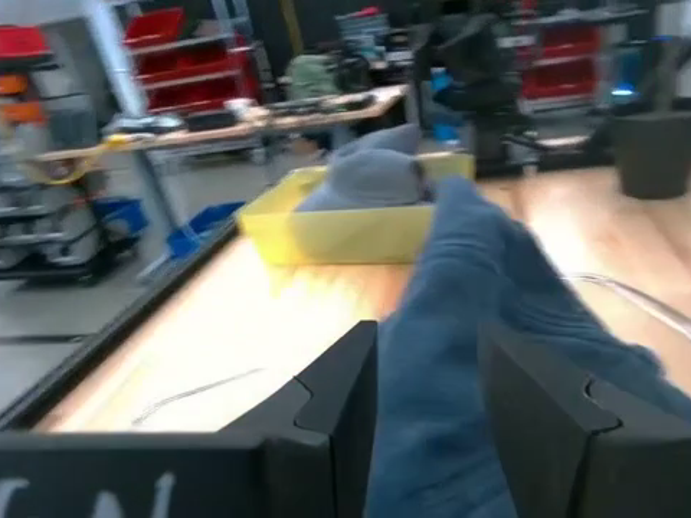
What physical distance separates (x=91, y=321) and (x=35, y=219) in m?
0.82

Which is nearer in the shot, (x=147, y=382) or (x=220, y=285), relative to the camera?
(x=147, y=382)

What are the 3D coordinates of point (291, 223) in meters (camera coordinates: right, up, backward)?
(-0.059, 0.040, -0.532)

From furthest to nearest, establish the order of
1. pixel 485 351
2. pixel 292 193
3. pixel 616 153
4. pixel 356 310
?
pixel 292 193, pixel 616 153, pixel 356 310, pixel 485 351

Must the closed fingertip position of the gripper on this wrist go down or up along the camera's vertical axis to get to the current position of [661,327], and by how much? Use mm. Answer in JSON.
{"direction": "down", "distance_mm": 32}

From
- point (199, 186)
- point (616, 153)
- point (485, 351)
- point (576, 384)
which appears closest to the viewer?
point (576, 384)

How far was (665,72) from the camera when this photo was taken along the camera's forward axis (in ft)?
1.76

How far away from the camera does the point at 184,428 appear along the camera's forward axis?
34.7 cm

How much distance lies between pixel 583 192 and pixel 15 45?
120.12 inches

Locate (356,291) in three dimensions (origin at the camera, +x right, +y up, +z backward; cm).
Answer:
(1.2, -3.3, -47.8)

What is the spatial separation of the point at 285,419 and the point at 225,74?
464.8cm

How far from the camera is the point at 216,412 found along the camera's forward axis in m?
0.35

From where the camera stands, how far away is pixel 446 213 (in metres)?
0.19

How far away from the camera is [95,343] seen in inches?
18.11

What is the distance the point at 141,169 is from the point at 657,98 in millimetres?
2915

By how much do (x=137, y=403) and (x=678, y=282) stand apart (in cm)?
46.4

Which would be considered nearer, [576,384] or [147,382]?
[576,384]

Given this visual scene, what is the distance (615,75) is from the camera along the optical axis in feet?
11.10

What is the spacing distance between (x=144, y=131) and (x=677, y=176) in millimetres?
2583

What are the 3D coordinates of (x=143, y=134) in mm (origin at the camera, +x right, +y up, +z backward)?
(-1032, 640, -2492)

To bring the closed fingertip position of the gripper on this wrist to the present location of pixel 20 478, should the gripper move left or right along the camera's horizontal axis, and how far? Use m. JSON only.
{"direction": "left", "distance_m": 0.045}

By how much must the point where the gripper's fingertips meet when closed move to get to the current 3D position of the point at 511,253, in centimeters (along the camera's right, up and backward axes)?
(4.9, 2.2, -8.1)

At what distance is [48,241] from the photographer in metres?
2.98

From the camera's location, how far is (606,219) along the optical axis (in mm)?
510

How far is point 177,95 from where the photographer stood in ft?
14.56

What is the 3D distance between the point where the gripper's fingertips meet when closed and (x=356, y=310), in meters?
0.34

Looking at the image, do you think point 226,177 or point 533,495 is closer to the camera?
point 533,495
